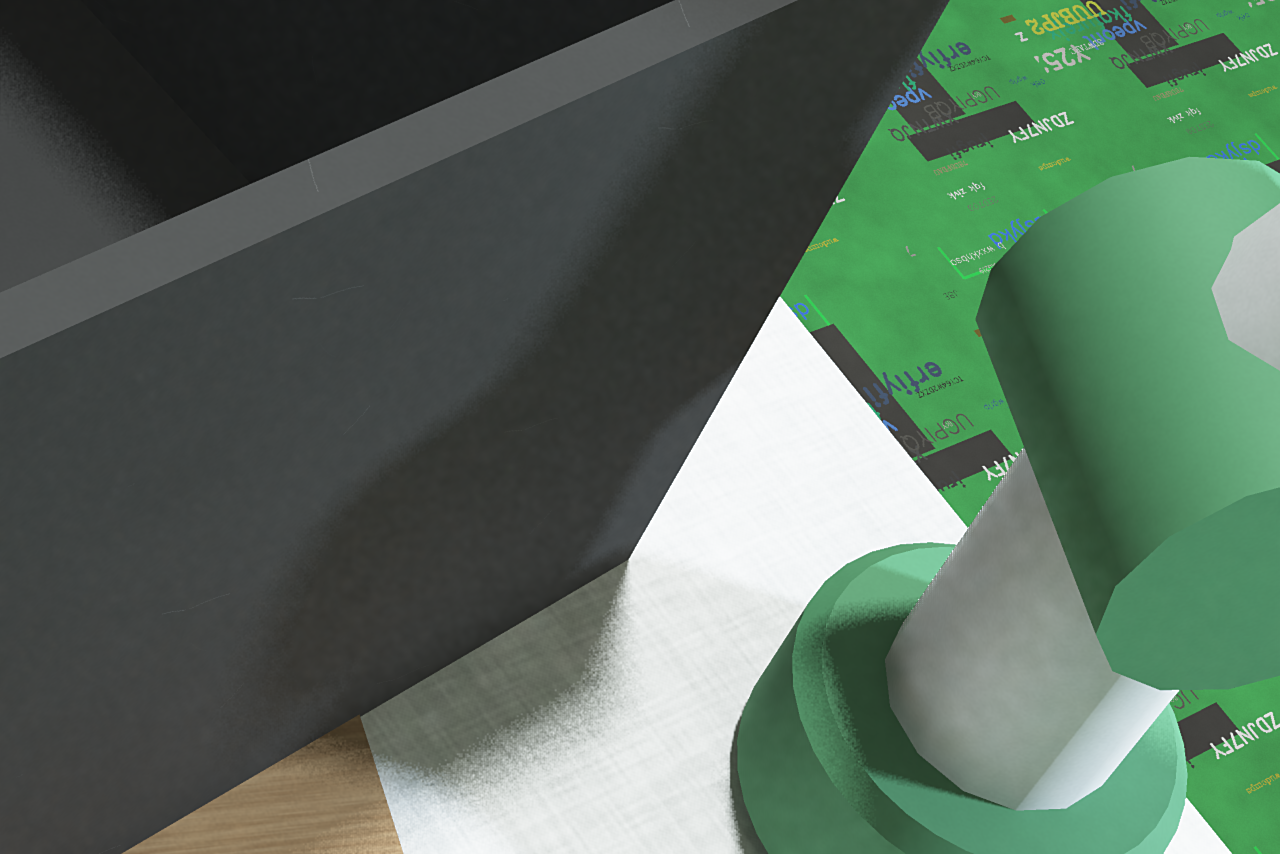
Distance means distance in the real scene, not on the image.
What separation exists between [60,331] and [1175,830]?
27.2 centimetres

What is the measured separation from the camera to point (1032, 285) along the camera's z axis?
537mm

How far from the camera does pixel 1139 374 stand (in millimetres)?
516

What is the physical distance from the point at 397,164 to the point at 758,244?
12.9 centimetres

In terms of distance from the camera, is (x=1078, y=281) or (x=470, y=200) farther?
(x=1078, y=281)

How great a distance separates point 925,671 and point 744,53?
0.138m

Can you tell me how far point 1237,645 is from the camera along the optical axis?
0.534 meters

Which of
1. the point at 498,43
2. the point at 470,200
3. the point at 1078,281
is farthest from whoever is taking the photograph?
the point at 498,43

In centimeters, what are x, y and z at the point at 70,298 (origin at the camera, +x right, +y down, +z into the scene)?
(-6.8, -1.5, 40.0)

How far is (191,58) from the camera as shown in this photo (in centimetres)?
65.7

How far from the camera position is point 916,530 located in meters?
0.667

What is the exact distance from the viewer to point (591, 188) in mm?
481

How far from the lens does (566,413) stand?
54.7 cm

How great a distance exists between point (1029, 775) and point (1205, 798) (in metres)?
1.340

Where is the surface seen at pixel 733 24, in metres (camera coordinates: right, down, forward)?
(0.013, -0.057, 0.475)

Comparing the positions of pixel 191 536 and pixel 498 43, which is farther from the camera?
pixel 498 43

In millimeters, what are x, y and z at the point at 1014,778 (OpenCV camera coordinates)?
(64, 60, 576)

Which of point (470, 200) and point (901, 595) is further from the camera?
point (901, 595)

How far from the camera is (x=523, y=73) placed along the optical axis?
0.453 m

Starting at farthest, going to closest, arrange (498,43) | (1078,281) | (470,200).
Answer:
(498,43) → (1078,281) → (470,200)

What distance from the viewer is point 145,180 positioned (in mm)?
649

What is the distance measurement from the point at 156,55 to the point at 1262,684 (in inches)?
54.65

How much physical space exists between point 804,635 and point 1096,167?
1643mm
